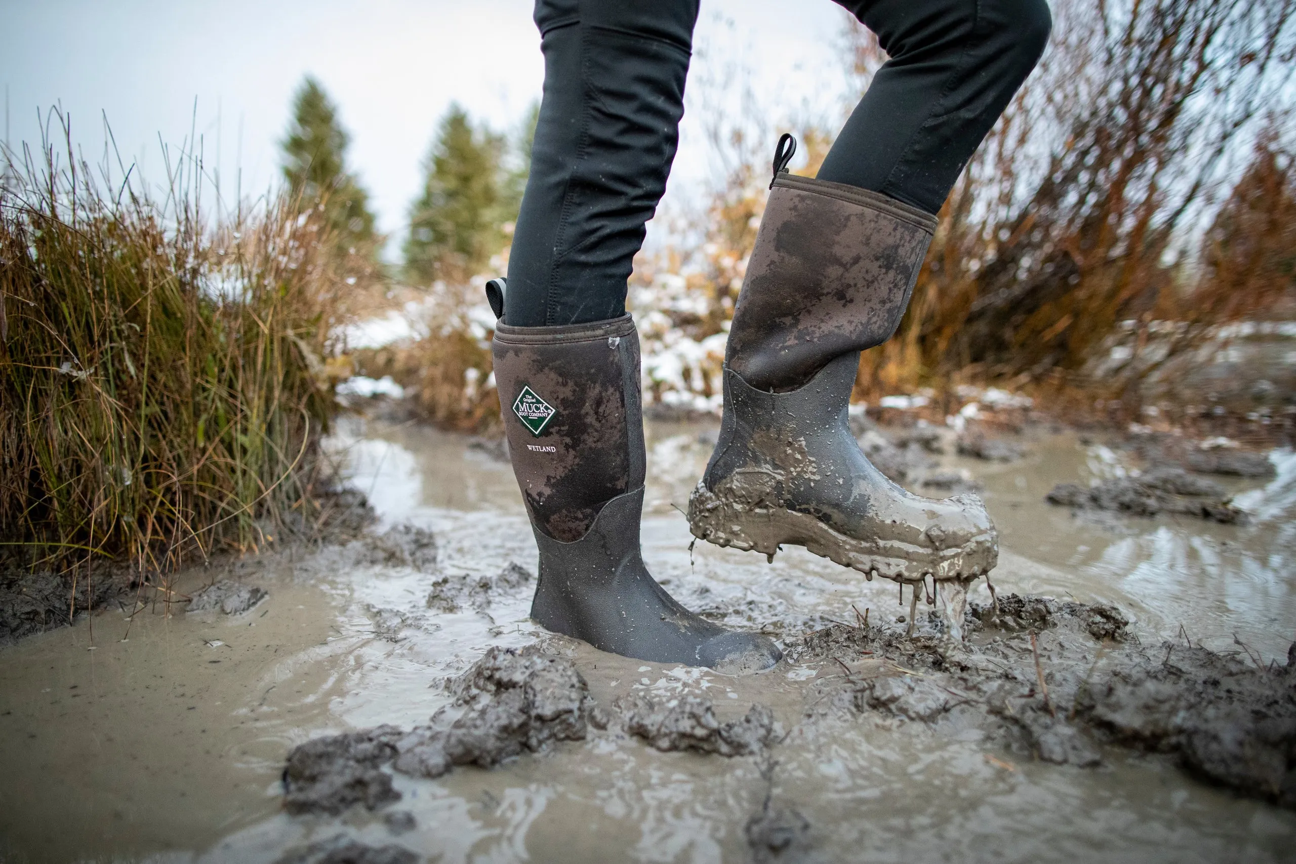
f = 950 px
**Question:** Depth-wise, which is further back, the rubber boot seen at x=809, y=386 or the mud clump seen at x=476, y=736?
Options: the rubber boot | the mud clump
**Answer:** the rubber boot

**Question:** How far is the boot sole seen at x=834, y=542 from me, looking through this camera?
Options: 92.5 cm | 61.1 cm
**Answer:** 92.5 cm

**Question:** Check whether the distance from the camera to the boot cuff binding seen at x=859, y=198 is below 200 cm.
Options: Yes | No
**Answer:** Yes

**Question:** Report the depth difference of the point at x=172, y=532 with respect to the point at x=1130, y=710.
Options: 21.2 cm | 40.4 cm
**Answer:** 40.4 cm

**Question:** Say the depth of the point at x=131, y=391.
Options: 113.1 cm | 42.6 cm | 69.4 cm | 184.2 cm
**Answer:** 113.1 cm

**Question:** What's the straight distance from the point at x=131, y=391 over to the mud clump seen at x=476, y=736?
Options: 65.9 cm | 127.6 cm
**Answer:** 65.9 cm

